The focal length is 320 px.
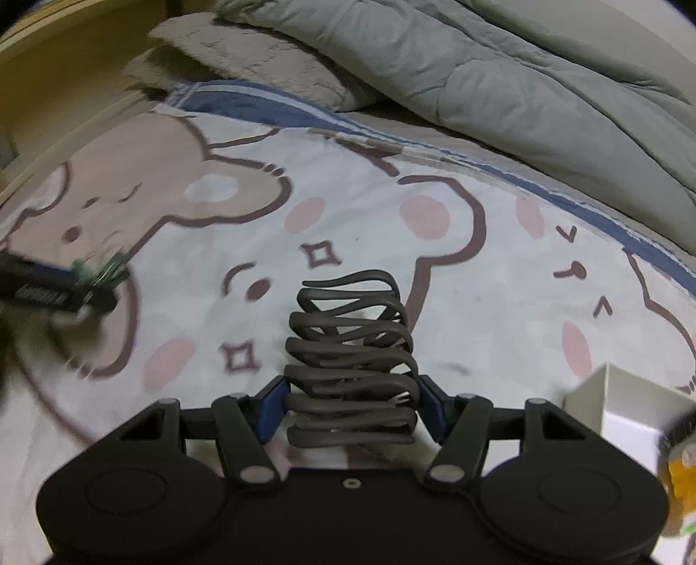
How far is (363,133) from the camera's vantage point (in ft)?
1.295

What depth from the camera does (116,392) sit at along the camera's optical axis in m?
0.174

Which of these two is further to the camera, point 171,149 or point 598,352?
point 171,149

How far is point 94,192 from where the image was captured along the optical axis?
282 mm

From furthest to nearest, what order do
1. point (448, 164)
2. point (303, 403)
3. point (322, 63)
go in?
point (322, 63)
point (448, 164)
point (303, 403)

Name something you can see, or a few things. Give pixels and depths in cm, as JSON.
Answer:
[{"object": "dark wavy rack", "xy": [353, 348], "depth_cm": 14.3}]

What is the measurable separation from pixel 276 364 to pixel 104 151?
0.408 metres

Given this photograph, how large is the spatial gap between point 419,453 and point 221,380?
0.129m

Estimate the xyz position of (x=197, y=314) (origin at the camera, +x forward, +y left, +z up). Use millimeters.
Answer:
(222, 117, -9)

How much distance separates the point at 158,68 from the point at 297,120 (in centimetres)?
39.1

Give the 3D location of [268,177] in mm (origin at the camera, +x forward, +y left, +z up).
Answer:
(313, 90, 129)

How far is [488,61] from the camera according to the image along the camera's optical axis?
38.9cm

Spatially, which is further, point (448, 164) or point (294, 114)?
point (294, 114)

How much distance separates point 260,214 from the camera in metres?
0.286

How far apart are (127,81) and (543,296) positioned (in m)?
0.997

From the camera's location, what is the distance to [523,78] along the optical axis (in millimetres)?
377

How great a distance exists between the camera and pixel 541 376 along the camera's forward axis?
7.91 inches

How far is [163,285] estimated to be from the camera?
0.771ft
